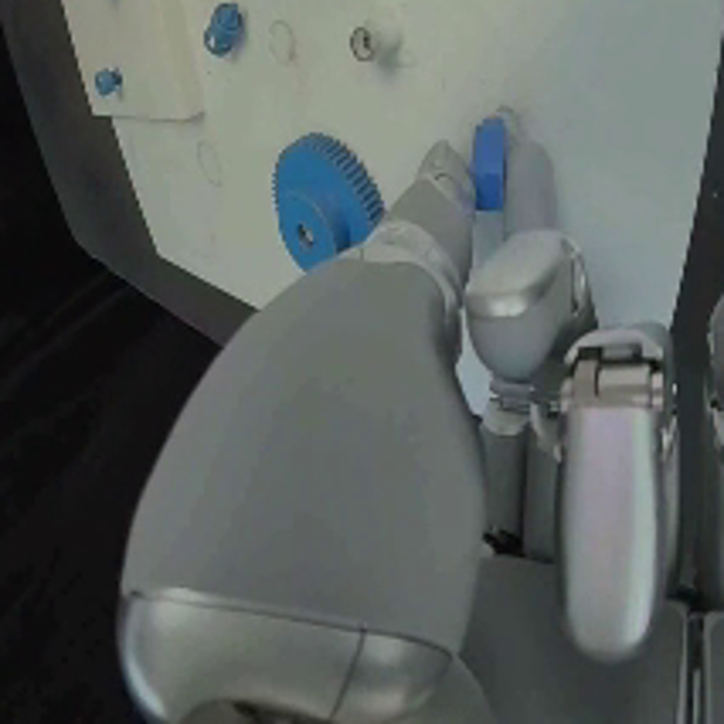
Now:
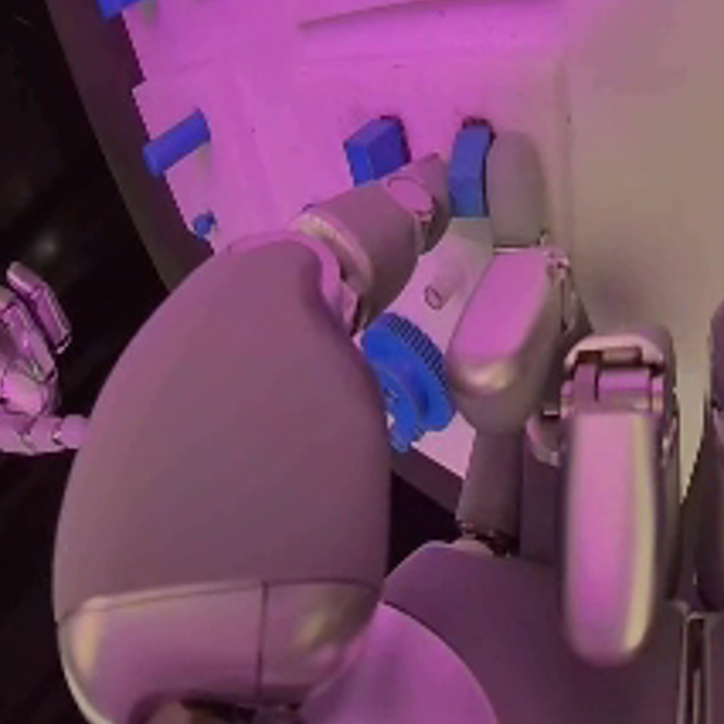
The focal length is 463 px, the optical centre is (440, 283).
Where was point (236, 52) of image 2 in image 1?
out of view
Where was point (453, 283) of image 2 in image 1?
[388, 27]
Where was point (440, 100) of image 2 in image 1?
out of view
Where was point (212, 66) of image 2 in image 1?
out of view
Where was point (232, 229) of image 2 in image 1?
[137, 80]
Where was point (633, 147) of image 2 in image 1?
out of view
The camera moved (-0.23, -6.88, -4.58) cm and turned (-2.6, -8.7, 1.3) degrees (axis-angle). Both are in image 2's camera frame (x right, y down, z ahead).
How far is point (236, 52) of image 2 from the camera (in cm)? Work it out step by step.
Same point in image 1: out of view, so can't triangulate
Estimated depth ≈ 20.3 cm
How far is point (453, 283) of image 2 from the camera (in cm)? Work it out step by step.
Same point in image 1: (388, 27)
Lens distortion: too large to triangulate
Estimated depth ≈ 17.7 cm
